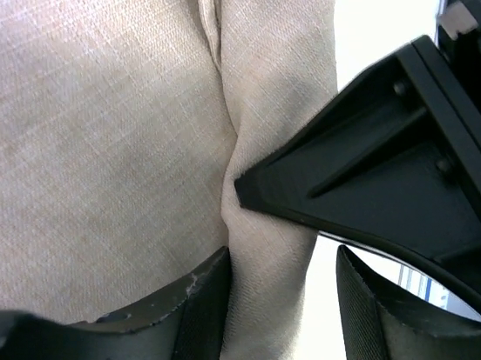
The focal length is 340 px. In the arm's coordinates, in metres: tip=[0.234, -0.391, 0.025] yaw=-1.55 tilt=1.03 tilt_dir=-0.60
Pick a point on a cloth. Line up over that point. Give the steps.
Cloth: at (138, 104)
Spot straight below the gripper: (279, 252)
Gap right in the image ≈ -0.053 m
Gap up in the image ≈ 0.058 m
Image right, in the arm's axes = (cos(yaw), sin(yaw)) = (cos(-1.55), sin(-1.55)) = (0.021, -1.000)
Image up, in the arm's axes = (-sin(yaw), cos(yaw)) = (1.000, 0.021)
Move = gap right × image right + gap up × image up = -0.053 × (0.021, -1.000) + 0.058 × (1.000, 0.021) = (0.057, 0.054) m
Target = tip + move = (0.234, -0.391) + (0.057, 0.054) = (0.291, -0.337) m
Distance to move = √(0.057² + 0.054²) = 0.079 m
Lined up already (within 0.02 m)? 0.079 ≥ 0.02, so no
